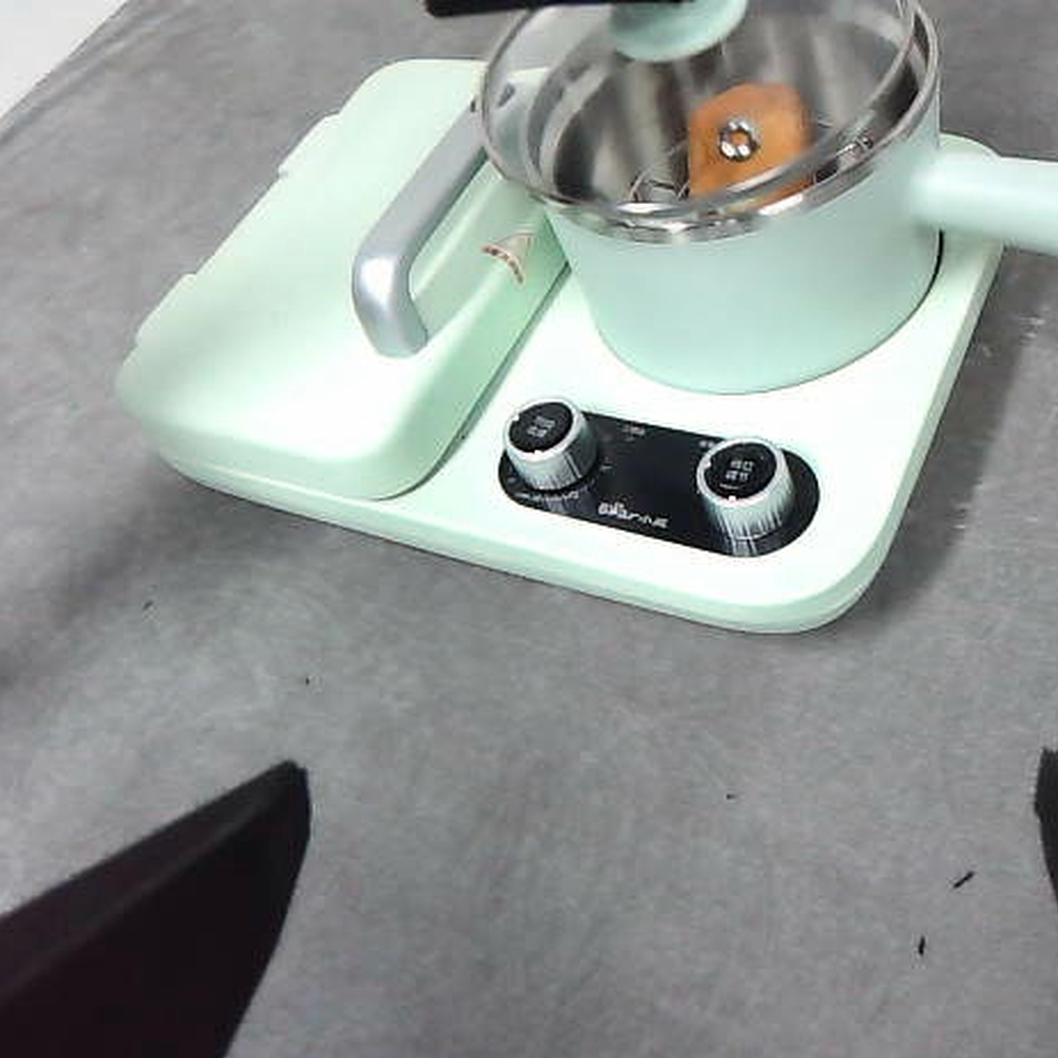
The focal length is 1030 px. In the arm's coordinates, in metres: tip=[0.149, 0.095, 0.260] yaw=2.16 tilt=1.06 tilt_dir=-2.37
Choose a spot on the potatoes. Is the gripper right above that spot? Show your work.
Potatoes: pixel (750, 135)
Where the gripper would land: below the image
Gap right in the image: about 0.000 m
Gap up in the image: about 0.284 m
Image right, in the arm's axes = (cos(yaw), sin(yaw)) = (cos(2.16), sin(2.16)) = (-0.556, 0.831)
Image up, in the arm's axes = (-sin(yaw), cos(yaw)) = (-0.831, -0.556)
Move = gap right * image right + gap up * image up = 0.000 * (-0.556, 0.831) + 0.284 * (-0.831, -0.556) = (-0.236, -0.158) m
Goal = tip + move = (0.149, 0.095) + (-0.236, -0.158) = (-0.087, -0.063) m
Distance to move = sqrt((-0.236)^2 + (-0.158)^2) = 0.284 m
Lined up (within 0.02 m)? 0.284 >= 0.02, so no
